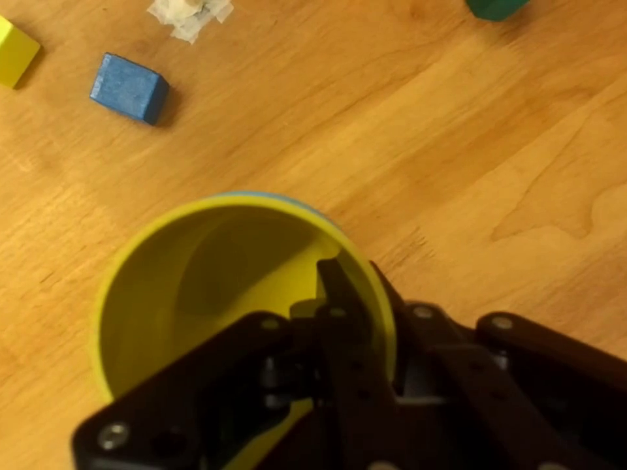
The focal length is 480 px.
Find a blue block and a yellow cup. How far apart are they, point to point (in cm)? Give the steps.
Blue block: pixel (129, 90), depth ≈ 27.6 cm
Yellow cup: pixel (216, 265), depth ≈ 20.0 cm
Difference across the image ≈ 11.2 cm
Depth difference = 27.6 - 20.0 = 7.6 cm
Total distance = sqrt(difference across the image^2 + depth difference^2) = sqrt(11.2^2 + 7.6^2) = 13.5 cm
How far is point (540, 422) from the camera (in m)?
0.079
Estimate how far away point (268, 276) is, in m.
0.205
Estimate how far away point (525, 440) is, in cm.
7.5
